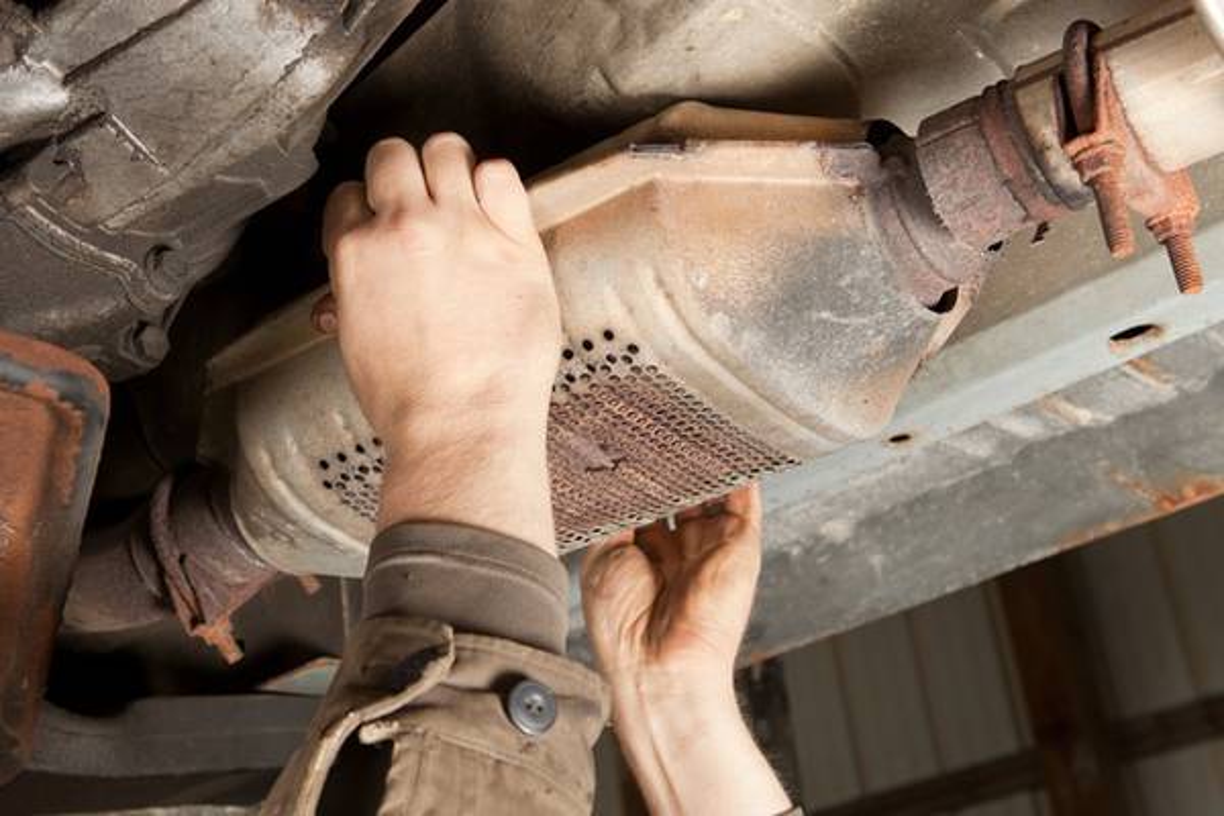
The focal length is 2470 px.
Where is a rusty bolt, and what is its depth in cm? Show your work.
Pixel: (1108, 192)
Endpoints: (1096, 141), (1125, 256)
Span in pixels = sqrt((1125 - 1096)^2 + (256 - 141)^2) = 119 px
Actual span ≈ 4.9 cm
Distance from the camera = focal length * actual span / span in pixels = 2470 * 4.9 / 119 = 101.7 cm
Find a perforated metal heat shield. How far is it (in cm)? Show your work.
Pixel: (653, 339)
Endpoints: (237, 486), (886, 247)
Span in pixels = sqrt((886 - 237)^2 + (486 - 247)^2) = 692 px
Actual span ≈ 31.5 cm
Distance from the camera = focal length * actual span / span in pixels = 2470 * 31.5 / 692 = 112.4 cm
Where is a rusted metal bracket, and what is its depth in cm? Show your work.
Pixel: (1123, 164)
Endpoints: (1063, 39), (1190, 292)
Span in pixels = sqrt((1190 - 1063)^2 + (292 - 39)^2) = 283 px
Actual span ≈ 11.9 cm
Distance from the camera = focal length * actual span / span in pixels = 2470 * 11.9 / 283 = 103.9 cm
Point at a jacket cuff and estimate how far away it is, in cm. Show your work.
Pixel: (470, 582)
Endpoints: (370, 559), (566, 606)
Span in pixels = sqrt((566 - 370)^2 + (606 - 559)^2) = 202 px
Actual span ≈ 8.2 cm
Distance from the camera = focal length * actual span / span in pixels = 2470 * 8.2 / 202 = 100.3 cm
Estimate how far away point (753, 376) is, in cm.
111.6
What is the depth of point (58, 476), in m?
1.208
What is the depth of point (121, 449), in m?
1.490
